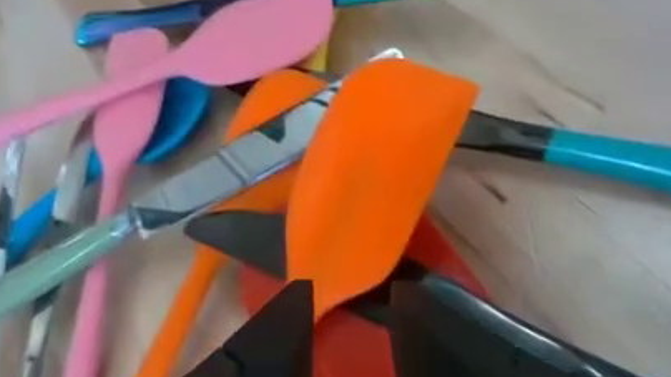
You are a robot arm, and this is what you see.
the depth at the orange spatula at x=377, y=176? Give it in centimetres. Looks like 13.9cm.
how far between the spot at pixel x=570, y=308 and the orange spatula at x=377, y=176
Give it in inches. roughly 2.4in
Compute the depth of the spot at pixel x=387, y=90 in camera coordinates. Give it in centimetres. Its depth is about 14.1cm.
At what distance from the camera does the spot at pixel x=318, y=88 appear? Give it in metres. Roughly 0.184m.
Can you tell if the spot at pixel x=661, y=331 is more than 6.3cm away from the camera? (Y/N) Y.
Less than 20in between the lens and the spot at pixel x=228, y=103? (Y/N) Y.
